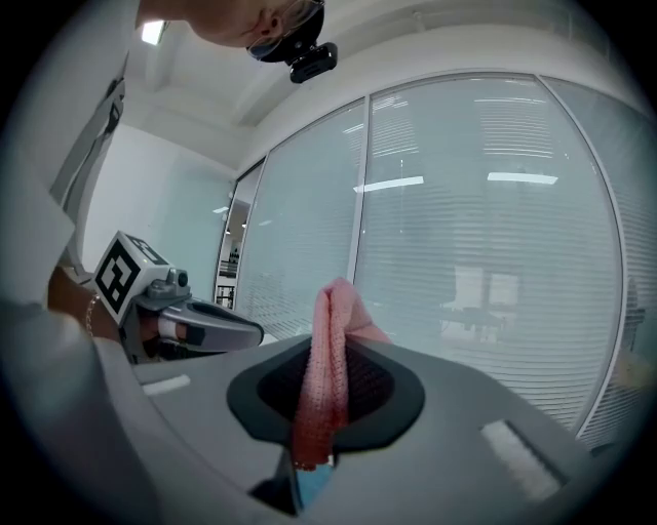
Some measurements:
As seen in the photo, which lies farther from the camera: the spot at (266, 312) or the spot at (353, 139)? That would be the spot at (266, 312).
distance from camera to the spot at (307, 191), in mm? About 897 millimeters from the camera.
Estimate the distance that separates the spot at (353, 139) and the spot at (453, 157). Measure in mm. Somewhere around 544 millimeters.
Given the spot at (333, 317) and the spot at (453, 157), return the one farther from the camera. The farther one is the spot at (453, 157).
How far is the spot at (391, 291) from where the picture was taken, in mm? Close to 515 millimeters.
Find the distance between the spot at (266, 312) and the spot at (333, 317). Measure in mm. About 1005 millimeters.
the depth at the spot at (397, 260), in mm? Around 519 millimeters.
